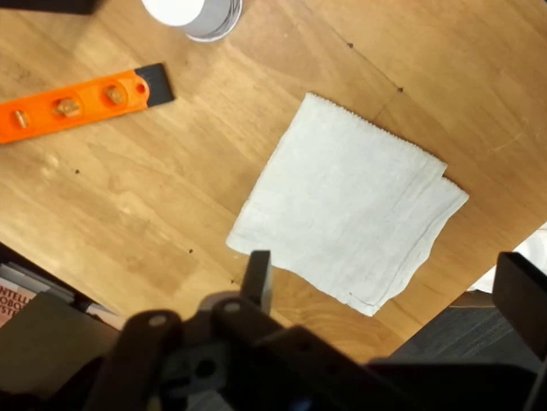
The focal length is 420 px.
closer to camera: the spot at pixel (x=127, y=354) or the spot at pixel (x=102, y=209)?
the spot at pixel (x=127, y=354)
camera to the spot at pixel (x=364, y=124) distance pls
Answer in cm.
44.0 cm
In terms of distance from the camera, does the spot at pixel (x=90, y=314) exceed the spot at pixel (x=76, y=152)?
yes
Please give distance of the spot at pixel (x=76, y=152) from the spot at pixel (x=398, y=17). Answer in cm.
38.2 cm
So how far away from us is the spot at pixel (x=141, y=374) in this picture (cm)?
9.0 cm
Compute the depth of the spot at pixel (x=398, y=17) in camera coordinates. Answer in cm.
40.1 cm
